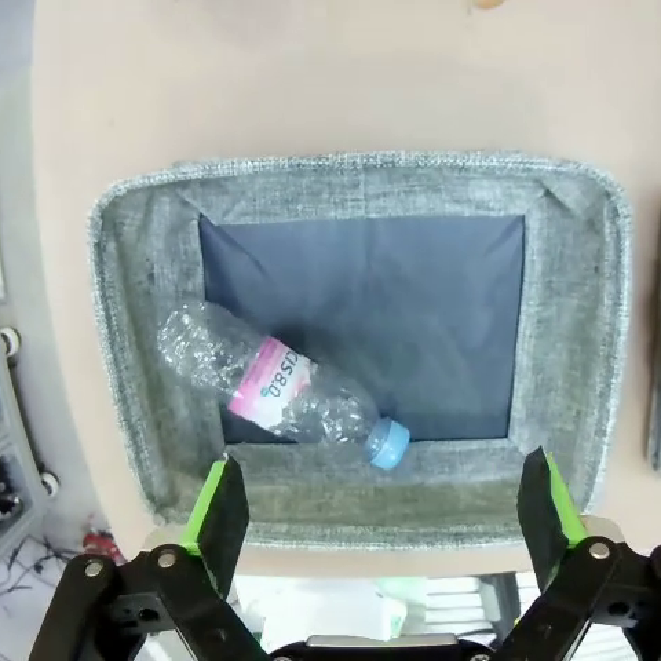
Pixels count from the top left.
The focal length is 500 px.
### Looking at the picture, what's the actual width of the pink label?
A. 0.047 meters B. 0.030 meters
B

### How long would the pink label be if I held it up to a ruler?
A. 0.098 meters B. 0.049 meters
B

